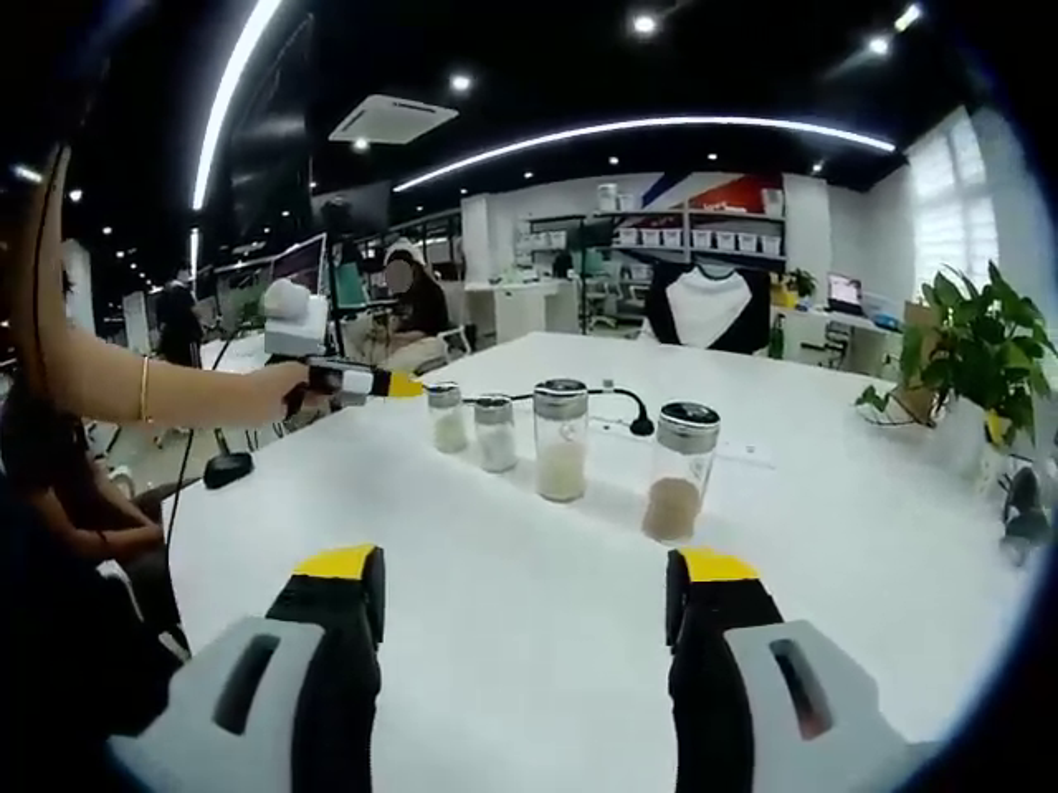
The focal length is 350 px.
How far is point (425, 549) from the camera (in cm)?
30.4
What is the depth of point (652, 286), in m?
1.158
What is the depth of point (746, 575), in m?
0.071
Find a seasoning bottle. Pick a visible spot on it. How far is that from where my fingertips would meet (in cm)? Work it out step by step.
Where the fingertips would meet: pixel (552, 537), depth ≈ 12.8 cm
Seasoning bottle: pixel (559, 400), depth ≈ 32.7 cm
Ahead = object depth − fingertip depth = 32.7 − 12.8 = 19.9 cm
Right of the fingertips ≈ 2.3 cm
Down from the fingertips ≈ -5.1 cm
Distance = √(ahead² + right² + down²) = √(19.9² + 2.3² + (-5.1)²) = 20.7 cm
